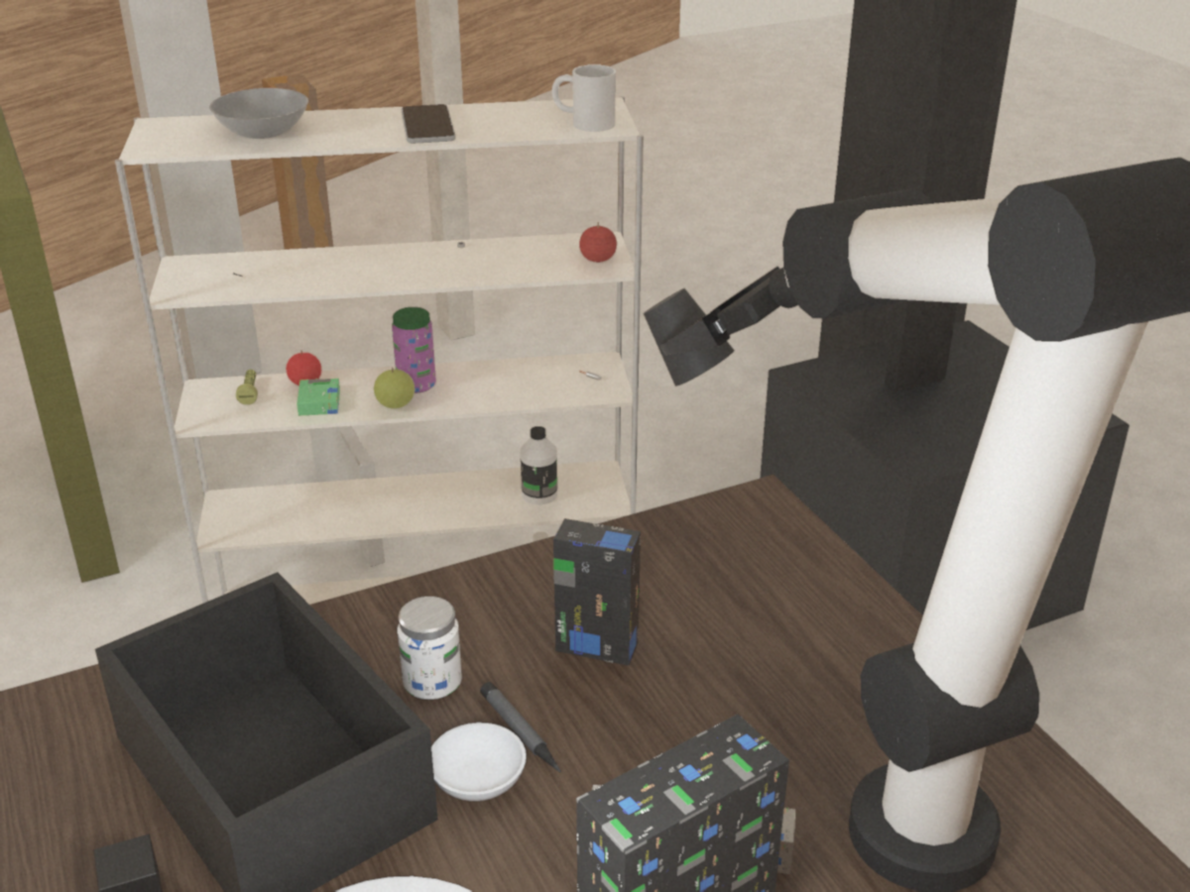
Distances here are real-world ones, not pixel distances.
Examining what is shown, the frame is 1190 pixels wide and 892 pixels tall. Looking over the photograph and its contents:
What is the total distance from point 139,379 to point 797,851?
2674mm

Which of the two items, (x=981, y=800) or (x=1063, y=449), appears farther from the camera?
(x=981, y=800)

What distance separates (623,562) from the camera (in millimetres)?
1427

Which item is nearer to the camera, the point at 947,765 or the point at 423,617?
the point at 947,765

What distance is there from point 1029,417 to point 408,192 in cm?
383.0

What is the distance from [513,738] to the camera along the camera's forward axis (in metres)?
1.370

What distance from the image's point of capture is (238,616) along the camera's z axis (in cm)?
142.6

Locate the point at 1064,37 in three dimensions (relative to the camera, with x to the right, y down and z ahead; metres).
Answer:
(2.115, -1.842, 6.128)

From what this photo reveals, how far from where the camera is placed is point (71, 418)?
2.612 m

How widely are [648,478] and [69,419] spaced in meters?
1.249

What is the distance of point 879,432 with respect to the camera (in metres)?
2.460

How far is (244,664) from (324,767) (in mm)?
164

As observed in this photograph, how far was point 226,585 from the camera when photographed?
279.6 cm

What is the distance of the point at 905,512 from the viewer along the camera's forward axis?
2.343 meters

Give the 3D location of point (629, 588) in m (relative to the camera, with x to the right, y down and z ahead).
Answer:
(0.036, 0.151, 1.443)

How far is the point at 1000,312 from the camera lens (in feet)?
12.577

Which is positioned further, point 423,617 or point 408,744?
point 423,617

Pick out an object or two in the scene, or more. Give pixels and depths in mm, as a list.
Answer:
- block [128, 866]: 1206 mm
- box [596, 591]: 1458 mm
